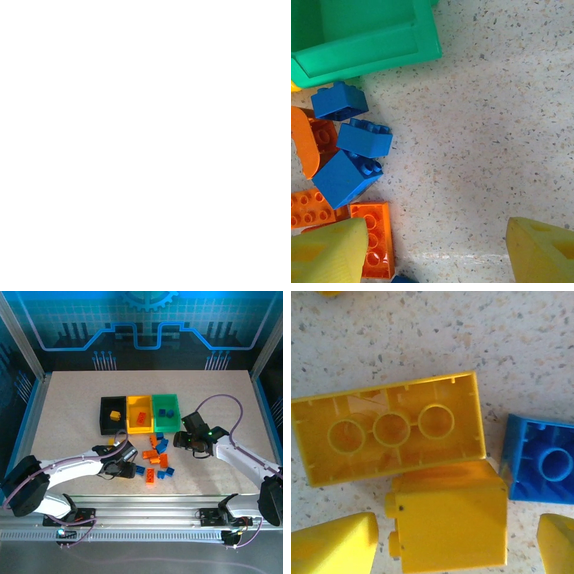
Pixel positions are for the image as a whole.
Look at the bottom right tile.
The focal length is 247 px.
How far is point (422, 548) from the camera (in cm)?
8.5
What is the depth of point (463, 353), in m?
0.104
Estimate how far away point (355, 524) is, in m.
0.077
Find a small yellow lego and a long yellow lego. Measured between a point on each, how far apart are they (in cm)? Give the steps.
Small yellow lego: at (449, 521), depth ≈ 8.4 cm
Long yellow lego: at (384, 428), depth ≈ 8.8 cm
Offset across the image ≈ 3.9 cm
Depth offset = 8.8 - 8.4 = 0.4 cm
Straight-line distance = √(offset across the image² + depth offset²) = √(3.9² + 0.4²) = 3.9 cm
